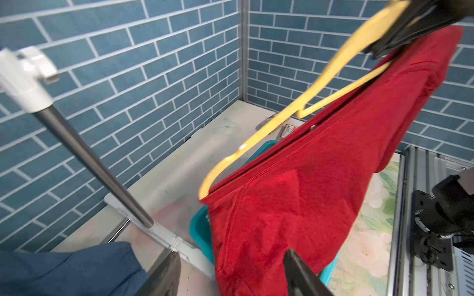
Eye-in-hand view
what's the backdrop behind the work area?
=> Walls with a blue brick pattern and pale mortar lines meet in a corner behind it.
Where does the red shirt seen at [295, 205] sit laterally compared with the fingertips, in cm?
=> right: 11.1cm
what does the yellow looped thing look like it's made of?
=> It looks like smooth plastic.
From where this photo was taken, how far away is the red shirt seen at [295, 205], in cm?
=> 29.0cm
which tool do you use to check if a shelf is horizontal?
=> A spirit level
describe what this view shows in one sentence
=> Dark gripper fingers are at the bottom edge near a red cloth and a yellow hanger-like loop, with a teal container, a pole and dark blue fabric nearby.
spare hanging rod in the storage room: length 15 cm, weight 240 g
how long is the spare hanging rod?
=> The spare hanging rod is 15 cm long.
